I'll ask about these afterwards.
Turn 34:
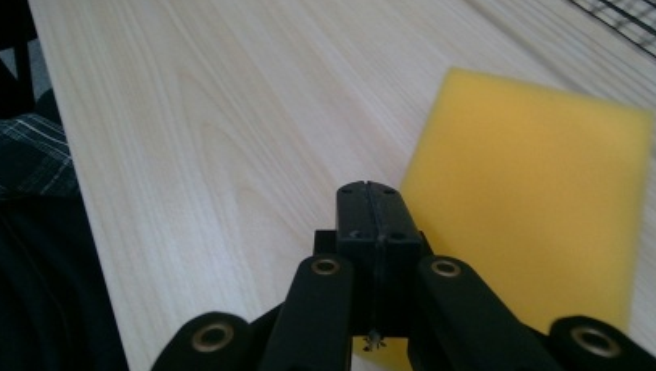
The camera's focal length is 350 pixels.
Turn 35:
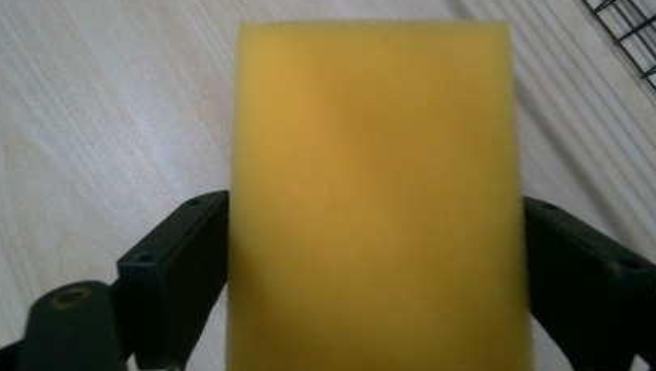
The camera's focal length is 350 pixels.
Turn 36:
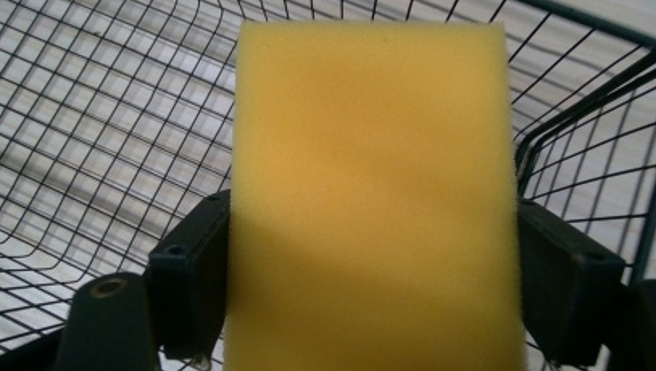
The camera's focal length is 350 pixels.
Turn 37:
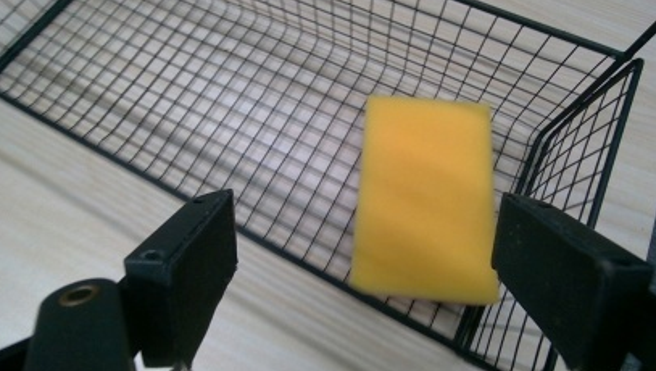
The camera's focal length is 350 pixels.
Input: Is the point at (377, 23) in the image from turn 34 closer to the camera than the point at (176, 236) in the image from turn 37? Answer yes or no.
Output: no
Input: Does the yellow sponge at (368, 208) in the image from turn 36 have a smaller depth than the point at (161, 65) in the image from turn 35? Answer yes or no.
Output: yes
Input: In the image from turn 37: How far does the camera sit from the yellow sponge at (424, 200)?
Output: approx. 17.6cm
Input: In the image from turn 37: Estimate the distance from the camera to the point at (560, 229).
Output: approx. 7.2cm
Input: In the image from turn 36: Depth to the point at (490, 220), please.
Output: approx. 7.9cm
